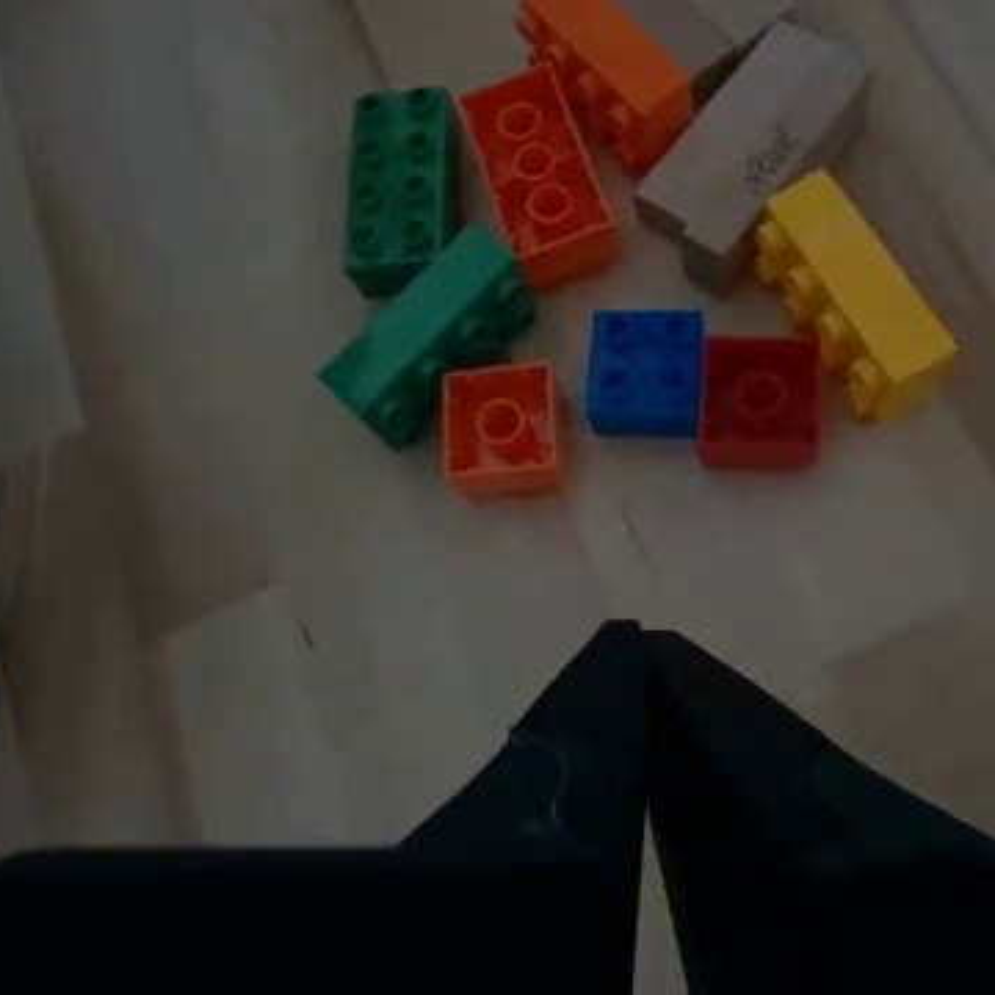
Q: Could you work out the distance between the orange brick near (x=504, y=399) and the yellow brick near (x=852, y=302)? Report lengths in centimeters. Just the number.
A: 9.8
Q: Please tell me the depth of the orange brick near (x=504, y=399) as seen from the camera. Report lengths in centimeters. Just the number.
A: 25.5
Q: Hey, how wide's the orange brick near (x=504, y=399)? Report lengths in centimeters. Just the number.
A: 3.2
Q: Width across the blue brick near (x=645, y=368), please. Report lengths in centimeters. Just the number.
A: 3.1
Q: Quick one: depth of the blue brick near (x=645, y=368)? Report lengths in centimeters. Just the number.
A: 25.3
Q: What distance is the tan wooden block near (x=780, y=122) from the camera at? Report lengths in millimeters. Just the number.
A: 264
